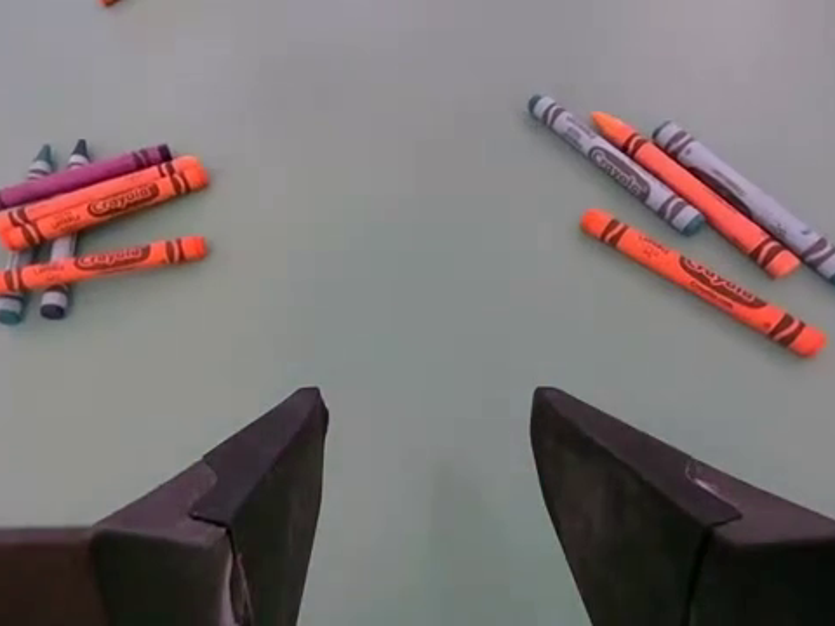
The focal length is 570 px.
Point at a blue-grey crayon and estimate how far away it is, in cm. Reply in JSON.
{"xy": [604, 155], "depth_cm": 21.6}
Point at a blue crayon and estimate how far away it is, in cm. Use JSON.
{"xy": [63, 249], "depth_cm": 22.8}
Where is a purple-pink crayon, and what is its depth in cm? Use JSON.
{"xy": [28, 192], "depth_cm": 23.4}
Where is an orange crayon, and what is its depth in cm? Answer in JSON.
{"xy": [781, 327], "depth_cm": 17.8}
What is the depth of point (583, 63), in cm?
24.7
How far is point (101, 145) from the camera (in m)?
0.265
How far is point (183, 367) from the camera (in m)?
0.205
